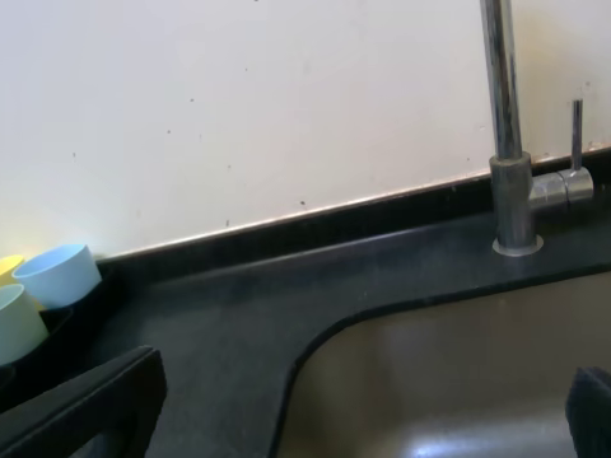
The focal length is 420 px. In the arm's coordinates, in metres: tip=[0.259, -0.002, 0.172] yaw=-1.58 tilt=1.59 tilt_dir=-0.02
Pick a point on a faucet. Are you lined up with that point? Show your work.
Faucet: at (525, 195)
Where the gripper would land if it went straight down: below the picture
Error right in the picture ≈ 0.123 m
Error up in the picture ≈ 0.309 m
Picture right, in the arm's axes = (cos(yaw), sin(yaw)) = (cos(-1.58), sin(-1.58)) = (-0.009, -1.000)
Picture up, in the arm's axes = (-sin(yaw), cos(yaw)) = (1.000, -0.009)
Move = error right · picture right + error up · picture up = 0.123 · (-0.009, -1.000) + 0.309 · (1.000, -0.009) = (0.308, -0.126) m
New position = tip + move = (0.259, -0.002) + (0.308, -0.126) = (0.567, -0.128) m
Distance to move = √(0.308² + (-0.126)²) = 0.333 m
Lined up (within 0.02 m)? 0.333 ≥ 0.02, so no
